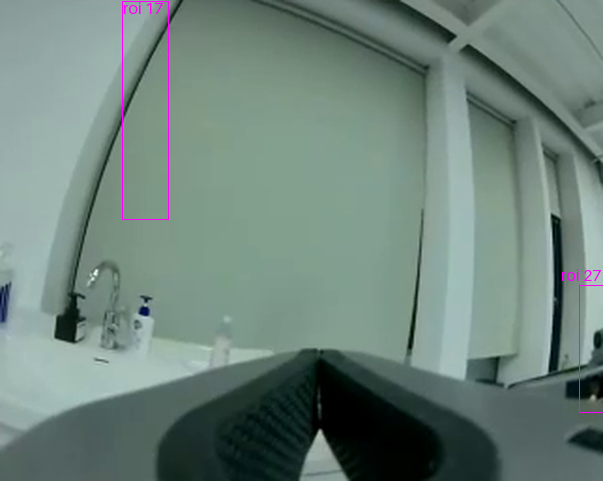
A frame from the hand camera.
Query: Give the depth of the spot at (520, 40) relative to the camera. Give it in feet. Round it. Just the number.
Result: 5
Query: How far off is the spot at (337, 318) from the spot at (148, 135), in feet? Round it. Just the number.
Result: 4
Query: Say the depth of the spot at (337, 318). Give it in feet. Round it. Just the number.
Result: 4
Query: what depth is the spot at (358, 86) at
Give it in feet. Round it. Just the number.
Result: 5
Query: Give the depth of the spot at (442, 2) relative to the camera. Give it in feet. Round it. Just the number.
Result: 4
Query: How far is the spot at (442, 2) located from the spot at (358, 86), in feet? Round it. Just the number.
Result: 3
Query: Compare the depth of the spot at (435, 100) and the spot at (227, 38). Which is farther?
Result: spot at (435, 100)
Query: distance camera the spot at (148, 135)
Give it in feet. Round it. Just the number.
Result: 3
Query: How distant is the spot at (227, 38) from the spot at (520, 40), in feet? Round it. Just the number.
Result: 6
